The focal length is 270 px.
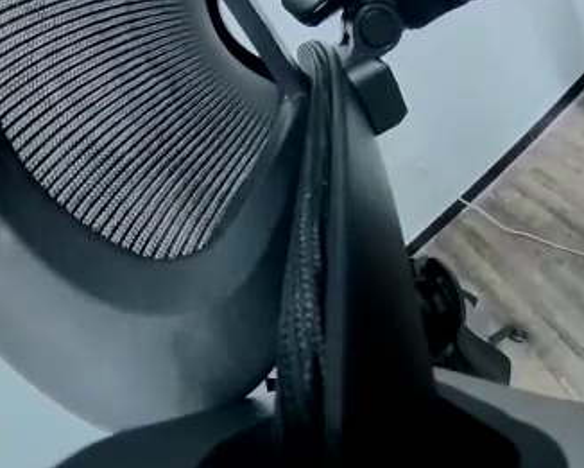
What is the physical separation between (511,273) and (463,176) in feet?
1.42

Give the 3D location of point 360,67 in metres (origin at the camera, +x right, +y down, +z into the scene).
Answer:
(0.041, -0.115, 0.164)

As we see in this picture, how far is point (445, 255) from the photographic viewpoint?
951 millimetres

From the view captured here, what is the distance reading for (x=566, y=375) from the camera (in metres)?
0.44

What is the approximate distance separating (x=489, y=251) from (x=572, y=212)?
0.34 m

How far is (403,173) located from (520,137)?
56.6cm

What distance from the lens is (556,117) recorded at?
756 millimetres

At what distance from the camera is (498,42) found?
2.109 feet

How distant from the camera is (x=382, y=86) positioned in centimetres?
16.7

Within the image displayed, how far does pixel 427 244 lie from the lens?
104.3 cm

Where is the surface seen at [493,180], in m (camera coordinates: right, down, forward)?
(0.824, -0.237, 0.905)

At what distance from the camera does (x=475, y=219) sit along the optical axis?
906 mm

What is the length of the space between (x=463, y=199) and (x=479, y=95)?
424mm

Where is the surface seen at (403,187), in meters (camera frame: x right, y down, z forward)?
(0.409, -0.178, 0.934)

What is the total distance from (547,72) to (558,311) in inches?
37.67

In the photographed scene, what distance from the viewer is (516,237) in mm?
739

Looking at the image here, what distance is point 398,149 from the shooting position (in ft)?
2.82

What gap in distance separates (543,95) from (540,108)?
5.7cm
